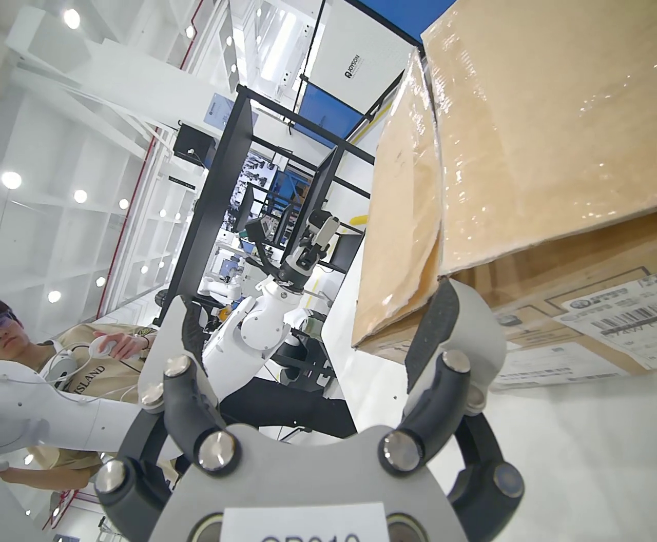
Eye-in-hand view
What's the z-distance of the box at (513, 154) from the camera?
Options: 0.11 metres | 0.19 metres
0.11 metres
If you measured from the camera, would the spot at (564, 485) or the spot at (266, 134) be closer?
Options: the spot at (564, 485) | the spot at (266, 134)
the spot at (564, 485)
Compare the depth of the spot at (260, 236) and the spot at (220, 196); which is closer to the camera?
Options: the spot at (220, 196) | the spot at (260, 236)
the spot at (260, 236)
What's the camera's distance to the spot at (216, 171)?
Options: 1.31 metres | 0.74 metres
0.74 metres
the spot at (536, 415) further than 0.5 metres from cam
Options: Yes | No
No
